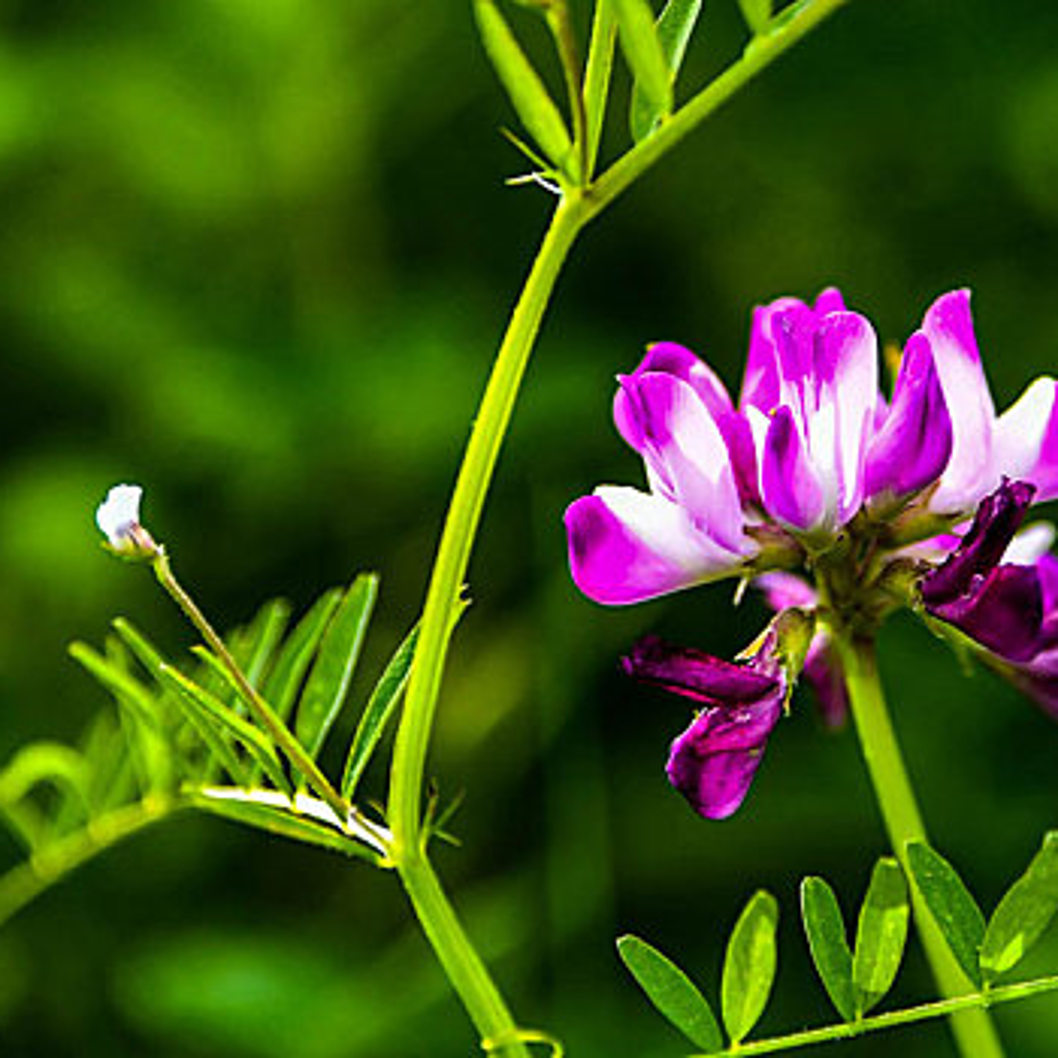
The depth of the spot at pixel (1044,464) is 16.9 cm.
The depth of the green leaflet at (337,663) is 17.7 cm.
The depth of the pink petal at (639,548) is 16.5 cm.
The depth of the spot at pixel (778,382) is 16.9 cm.
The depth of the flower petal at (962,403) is 16.9 cm.
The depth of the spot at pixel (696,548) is 16.6 cm.
